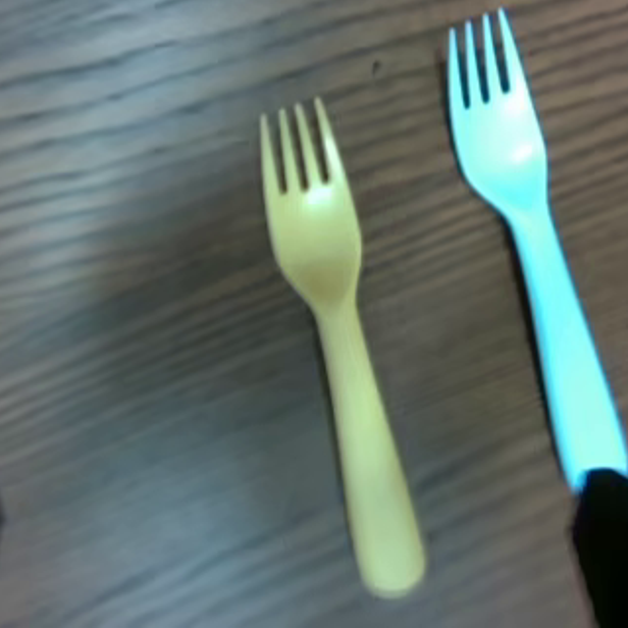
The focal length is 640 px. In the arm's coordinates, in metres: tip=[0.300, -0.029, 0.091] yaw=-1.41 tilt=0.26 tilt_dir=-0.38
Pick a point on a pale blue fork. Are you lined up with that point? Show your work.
Pale blue fork: pixel (501, 148)
Spot straight below the gripper: (230, 320)
Offset right in the picture ≈ 0.076 m
Offset up in the picture ≈ 0.051 m
Picture right, in the arm's axes = (cos(yaw), sin(yaw)) = (cos(-1.41), sin(-1.41)) = (0.160, -0.987)
Picture up, in the arm's axes = (-sin(yaw), cos(yaw)) = (0.987, 0.160)
Move = offset right · picture right + offset up · picture up = 0.076 · (0.160, -0.987) + 0.051 · (0.987, 0.160) = (0.062, -0.067) m
Target = tip + move = (0.300, -0.029) + (0.062, -0.067) = (0.362, -0.096) m
Length of the move = √(0.062² + (-0.067)²) = 0.091 m
Lined up (within 0.02 m)? 0.091 ≥ 0.02, so no
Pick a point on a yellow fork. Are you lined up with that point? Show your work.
Yellow fork: pixel (313, 222)
Spot straight below the gripper: (230, 320)
Offset right in the picture ≈ 0.023 m
Offset up in the picture ≈ 0.031 m
Picture right, in the arm's axes = (cos(yaw), sin(yaw)) = (cos(-1.41), sin(-1.41)) = (0.160, -0.987)
Picture up, in the arm's axes = (-sin(yaw), cos(yaw)) = (0.987, 0.160)
Move = offset right · picture right + offset up · picture up = 0.023 · (0.160, -0.987) + 0.031 · (0.987, 0.160) = (0.034, -0.018) m
Target = tip + move = (0.300, -0.029) + (0.034, -0.018) = (0.334, -0.047) m
Length of the move = √(0.034² + (-0.018)²) = 0.038 m
Lined up (within 0.02 m)? 0.038 ≥ 0.02, so no
